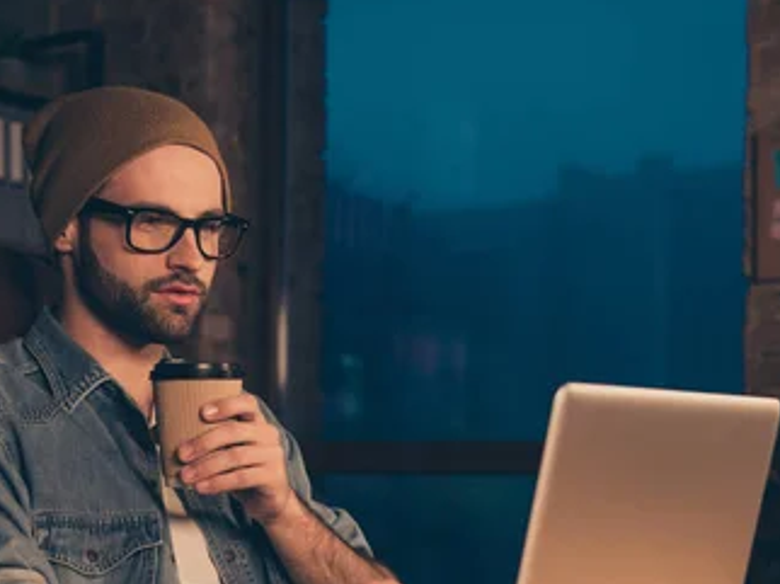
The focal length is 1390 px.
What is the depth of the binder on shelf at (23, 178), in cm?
373.0
